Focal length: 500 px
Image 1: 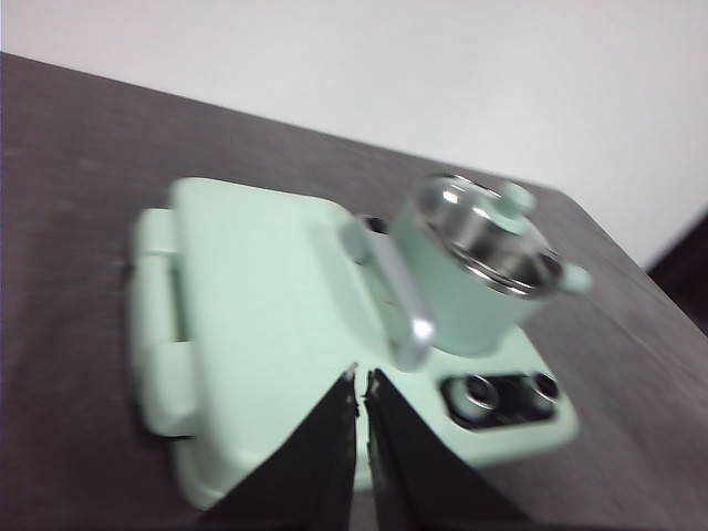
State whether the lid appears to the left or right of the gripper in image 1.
right

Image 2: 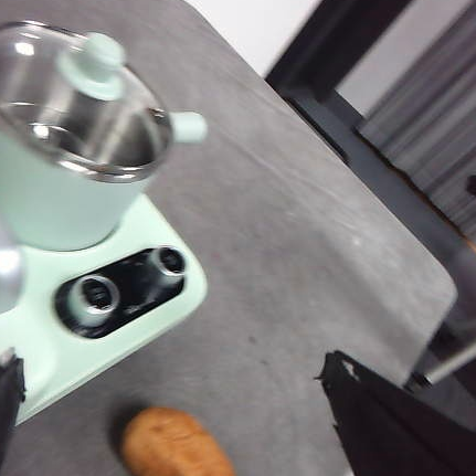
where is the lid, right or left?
left

